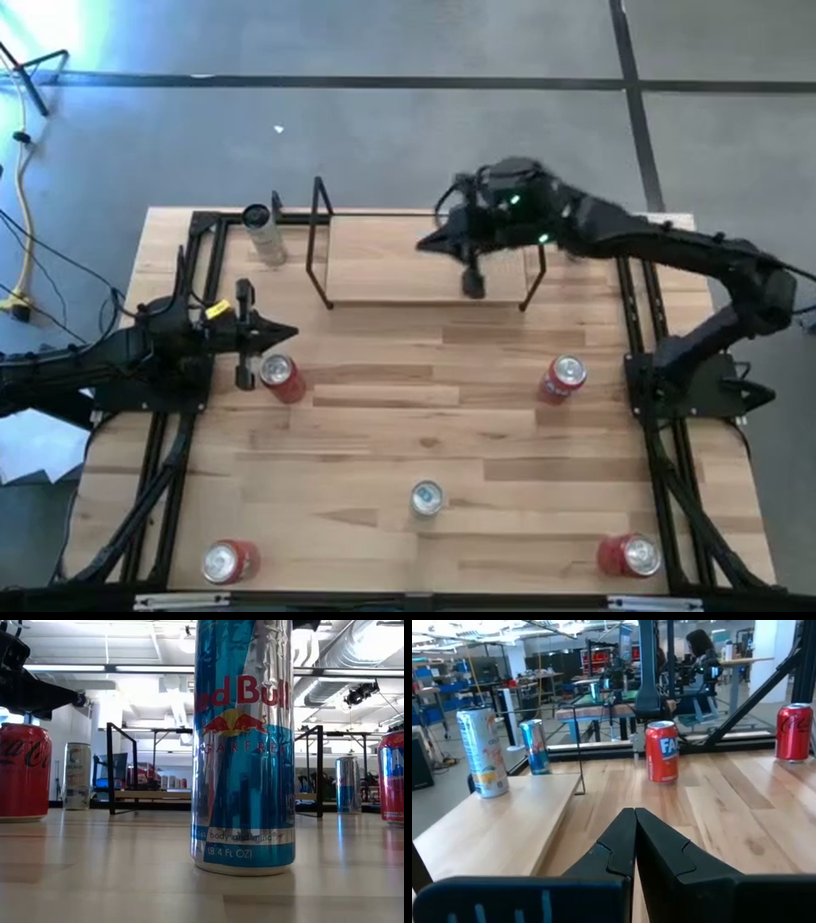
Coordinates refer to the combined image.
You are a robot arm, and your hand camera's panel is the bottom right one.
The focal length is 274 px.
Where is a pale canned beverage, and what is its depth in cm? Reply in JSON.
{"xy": [483, 753], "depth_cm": 45.4}
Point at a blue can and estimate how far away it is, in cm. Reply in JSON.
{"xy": [535, 746], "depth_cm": 67.0}
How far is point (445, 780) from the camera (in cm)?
344.7
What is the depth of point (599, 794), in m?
0.57
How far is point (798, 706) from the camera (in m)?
0.59
